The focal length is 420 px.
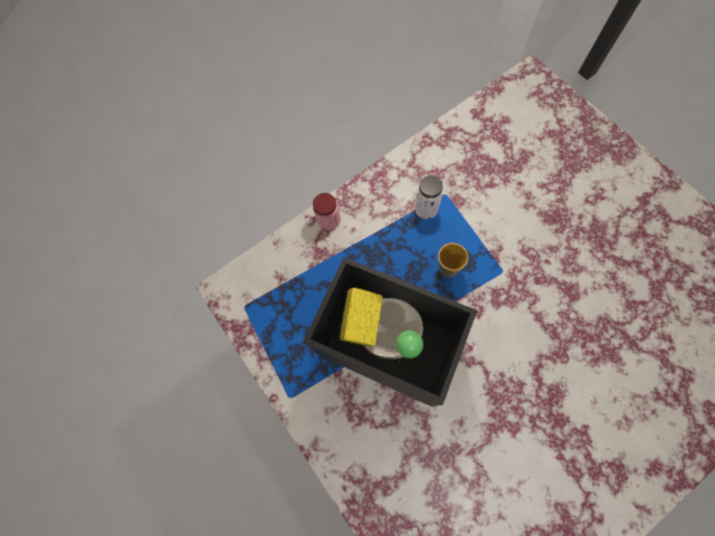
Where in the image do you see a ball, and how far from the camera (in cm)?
(409, 344), 86.1 cm

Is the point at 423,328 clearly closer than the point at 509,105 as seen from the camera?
Yes

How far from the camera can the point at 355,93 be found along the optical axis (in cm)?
223.5

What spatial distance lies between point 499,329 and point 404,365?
0.255 meters

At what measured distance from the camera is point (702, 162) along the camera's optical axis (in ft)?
6.498

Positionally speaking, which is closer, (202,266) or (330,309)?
(330,309)

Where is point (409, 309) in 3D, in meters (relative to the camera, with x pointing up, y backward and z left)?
(-0.098, -0.985, -0.121)

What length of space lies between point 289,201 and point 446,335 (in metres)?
1.235

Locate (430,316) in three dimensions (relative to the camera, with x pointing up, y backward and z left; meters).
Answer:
(-0.117, -1.016, -0.176)

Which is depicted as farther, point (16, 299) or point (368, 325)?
point (16, 299)

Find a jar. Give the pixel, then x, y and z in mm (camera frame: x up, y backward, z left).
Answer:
[428,197], at (176, -1051, -176)

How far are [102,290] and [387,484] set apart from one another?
1645 millimetres

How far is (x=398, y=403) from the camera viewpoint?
1.017 metres

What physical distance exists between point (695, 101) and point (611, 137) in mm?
1361

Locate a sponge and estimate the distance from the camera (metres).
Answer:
[361, 317], 0.896 metres

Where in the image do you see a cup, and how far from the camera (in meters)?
(451, 259), 1.117 meters

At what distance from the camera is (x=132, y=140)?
2227 millimetres

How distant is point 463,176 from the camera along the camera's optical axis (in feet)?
3.953

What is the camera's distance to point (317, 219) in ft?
3.700

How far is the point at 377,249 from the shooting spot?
1.149m

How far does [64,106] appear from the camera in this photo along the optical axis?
7.643 feet
